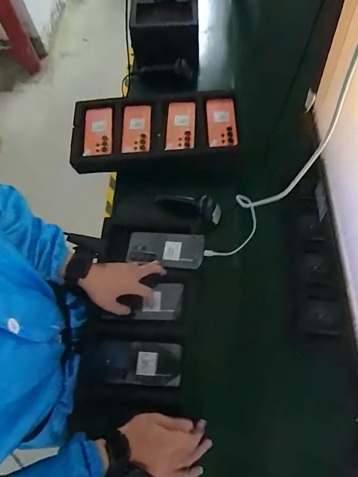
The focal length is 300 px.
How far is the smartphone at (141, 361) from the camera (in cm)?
59.1
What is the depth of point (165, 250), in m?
0.661
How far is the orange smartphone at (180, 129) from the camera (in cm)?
86.4
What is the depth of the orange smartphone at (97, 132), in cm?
85.4
